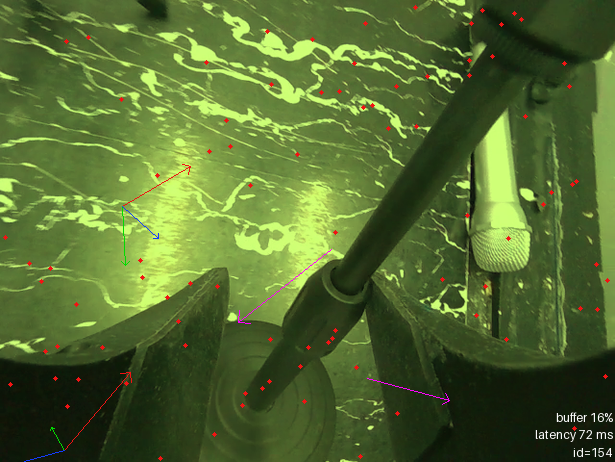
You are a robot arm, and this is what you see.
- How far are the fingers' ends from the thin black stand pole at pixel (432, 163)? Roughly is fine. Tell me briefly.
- 8 cm away.
